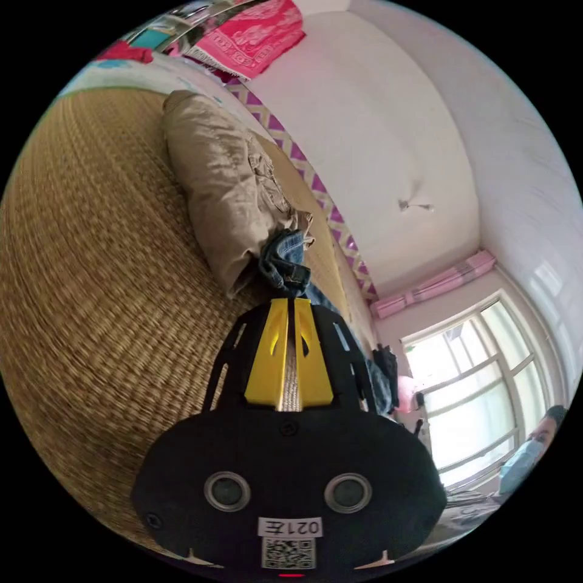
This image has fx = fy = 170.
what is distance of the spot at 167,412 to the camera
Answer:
99 mm.
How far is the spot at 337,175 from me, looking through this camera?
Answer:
1546 mm.
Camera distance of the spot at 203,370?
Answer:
149 mm.
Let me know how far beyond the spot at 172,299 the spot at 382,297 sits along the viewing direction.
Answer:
2334 mm.
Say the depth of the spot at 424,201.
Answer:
1510 mm.
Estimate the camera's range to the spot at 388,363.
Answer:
936 mm.
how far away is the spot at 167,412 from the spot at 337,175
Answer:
2073 mm.
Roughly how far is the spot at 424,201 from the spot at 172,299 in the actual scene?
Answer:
2446 mm.
